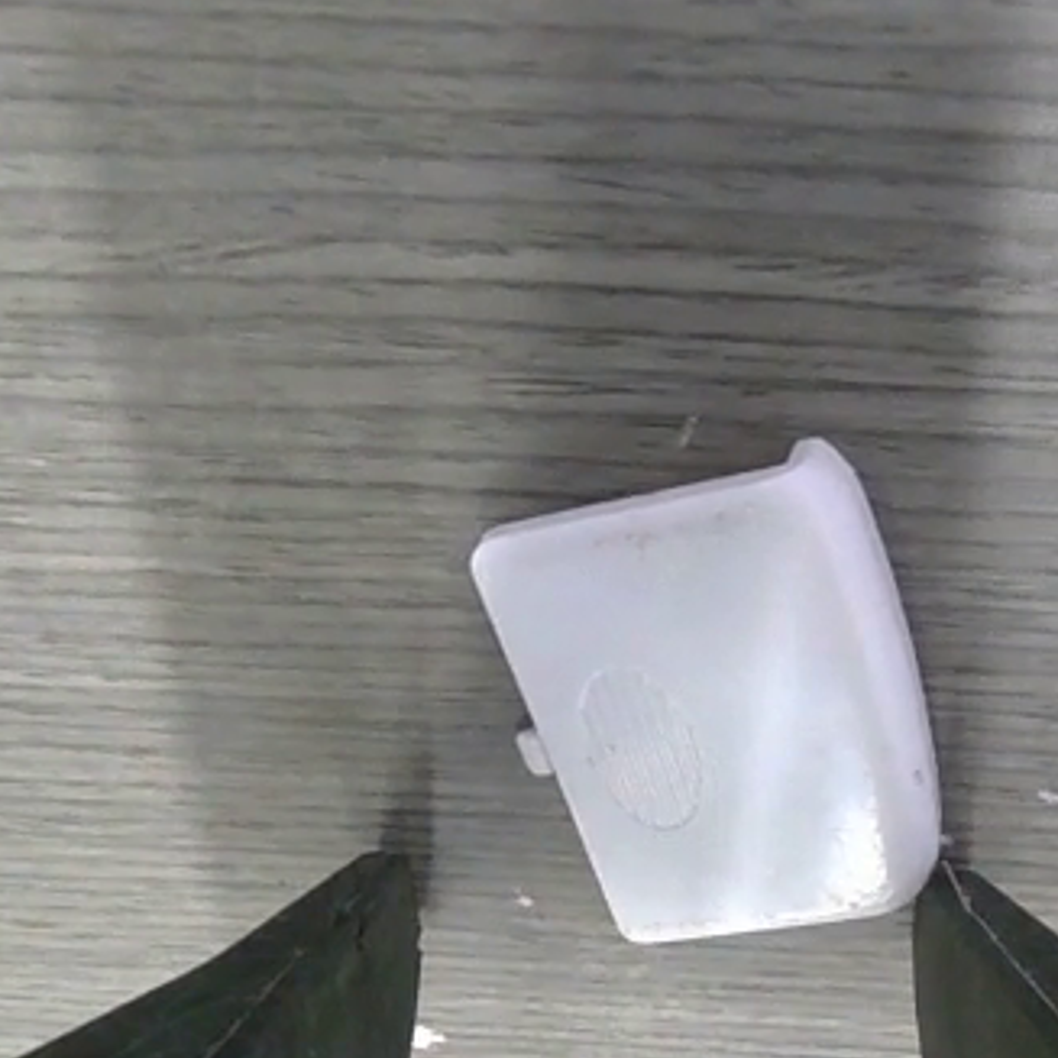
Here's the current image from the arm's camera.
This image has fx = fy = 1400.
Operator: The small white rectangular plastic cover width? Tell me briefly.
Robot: Something like 3.5 centimetres.
